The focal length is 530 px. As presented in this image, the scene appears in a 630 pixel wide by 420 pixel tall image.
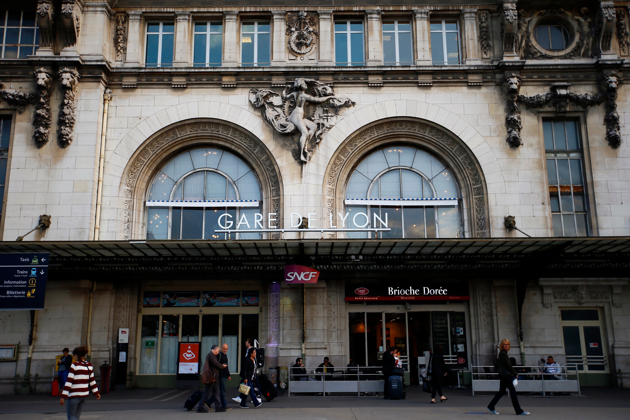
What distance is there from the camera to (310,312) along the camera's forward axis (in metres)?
19.8

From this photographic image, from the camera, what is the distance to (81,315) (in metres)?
19.4

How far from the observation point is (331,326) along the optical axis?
19.9 m

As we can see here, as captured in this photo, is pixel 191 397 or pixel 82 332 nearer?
pixel 191 397

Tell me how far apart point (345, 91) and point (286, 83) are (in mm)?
2376

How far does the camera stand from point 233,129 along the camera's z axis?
21.4 m

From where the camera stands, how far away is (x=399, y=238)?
16562mm

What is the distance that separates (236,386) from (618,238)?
555 inches

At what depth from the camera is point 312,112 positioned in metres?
21.2

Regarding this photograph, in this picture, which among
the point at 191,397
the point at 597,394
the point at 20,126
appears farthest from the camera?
the point at 20,126

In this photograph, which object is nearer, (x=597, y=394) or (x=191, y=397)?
(x=191, y=397)

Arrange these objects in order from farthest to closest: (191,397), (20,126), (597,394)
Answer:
(20,126), (597,394), (191,397)

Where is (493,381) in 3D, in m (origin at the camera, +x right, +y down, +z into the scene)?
(5.53, 5.31, 16.50)

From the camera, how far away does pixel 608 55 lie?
2109 cm

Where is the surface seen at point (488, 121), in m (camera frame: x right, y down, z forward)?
(6.88, -3.51, 21.20)

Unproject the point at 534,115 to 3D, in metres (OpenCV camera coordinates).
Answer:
(8.72, -3.74, 21.19)

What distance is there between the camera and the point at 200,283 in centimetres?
2086

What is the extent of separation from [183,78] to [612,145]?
56.0 ft

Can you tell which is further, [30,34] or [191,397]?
[30,34]

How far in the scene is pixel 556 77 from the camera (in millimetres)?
21375

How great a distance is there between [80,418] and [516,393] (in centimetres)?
1242

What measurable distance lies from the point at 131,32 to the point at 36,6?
3892 millimetres

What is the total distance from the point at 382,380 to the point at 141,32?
1666 cm
